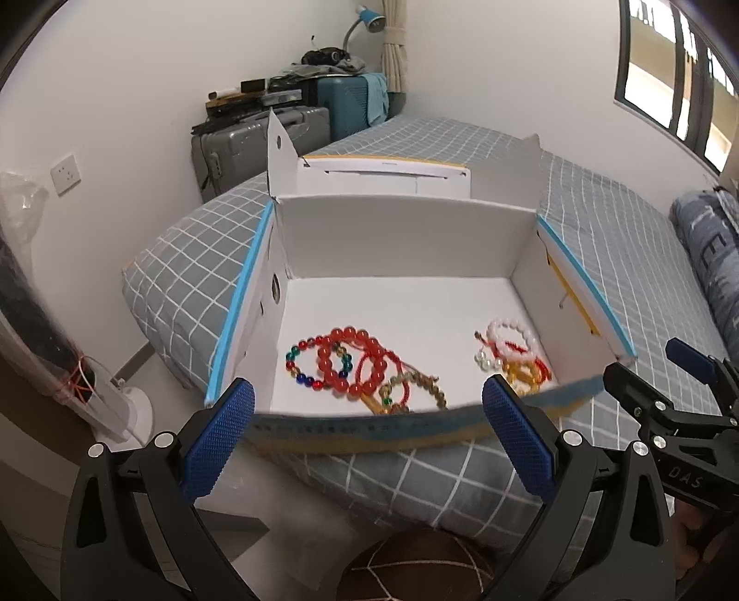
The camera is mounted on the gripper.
distance point column 527, row 225 and point column 239, row 405
(in cm) Return JSON. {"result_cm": 37.6}
What's the camera's distance to point column 458, row 537, in cm? Return JSON. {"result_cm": 20.7}
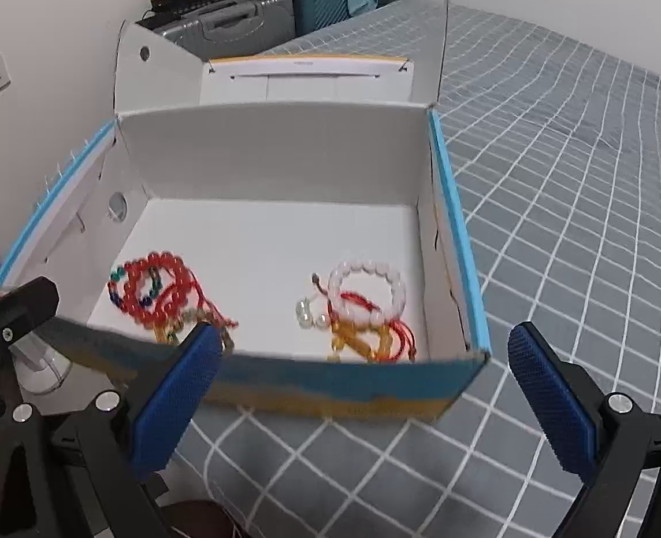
distance point column 300, row 2 and point column 200, row 382
(in cm) Return JSON. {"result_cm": 111.8}
What's the camera's distance to point column 300, row 2, in cm? Return JSON. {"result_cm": 84.8}
